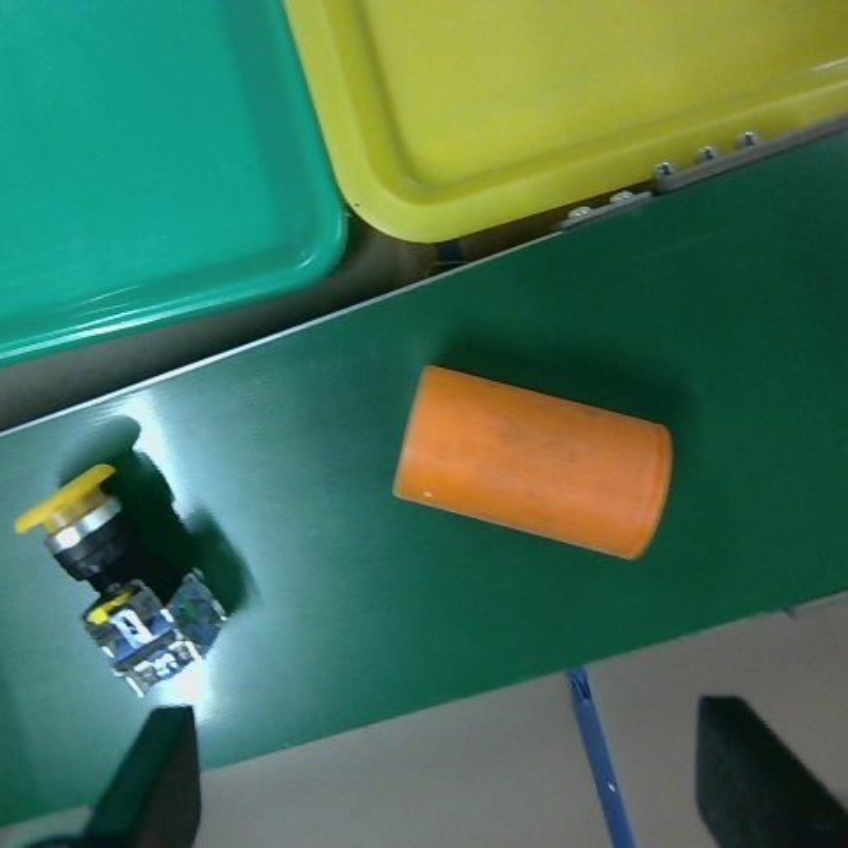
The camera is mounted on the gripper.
Q: How far forward, along the gripper's axis, is the orange cylinder at [560, 469] from the tips of the jaws?
a. 9.4 cm b. 3.4 cm c. 2.1 cm d. 5.7 cm
A: a
Q: What's the sideways correction so the jaws line up with the orange cylinder at [560, 469]?
a. 4.2 cm to the right b. 4.2 cm to the left
A: a
Q: Looking through the gripper camera, what's the vertical distance between the gripper's aim line and the orange cylinder at [560, 469]?
a. 3.4 cm down b. 3.4 cm up
A: b
